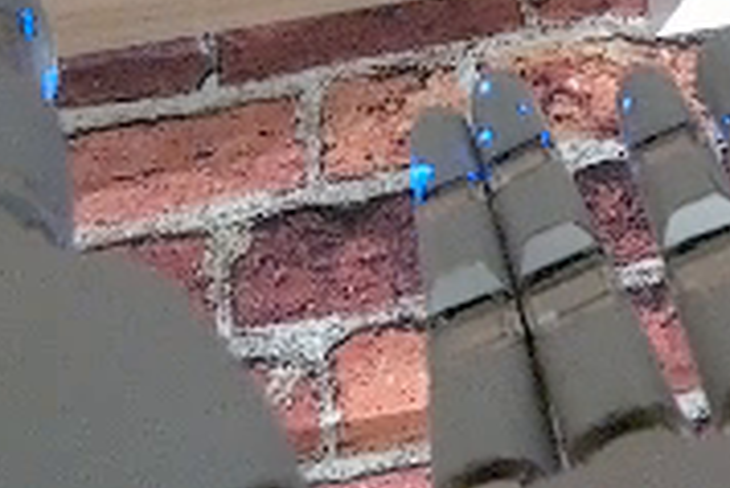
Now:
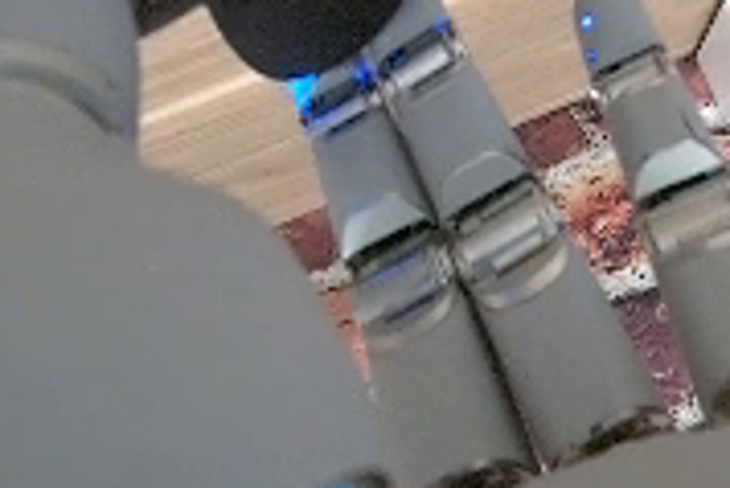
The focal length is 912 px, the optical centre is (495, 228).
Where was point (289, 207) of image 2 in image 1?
[234, 16]
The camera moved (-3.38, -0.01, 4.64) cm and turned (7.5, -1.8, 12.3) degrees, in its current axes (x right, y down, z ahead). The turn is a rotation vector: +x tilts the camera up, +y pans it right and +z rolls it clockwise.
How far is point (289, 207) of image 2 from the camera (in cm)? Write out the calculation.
Match in image 1: (234, 16)
Lens distortion: small, but non-square pixels can throw off triangulation
Depth by eye ~ 48.8 cm
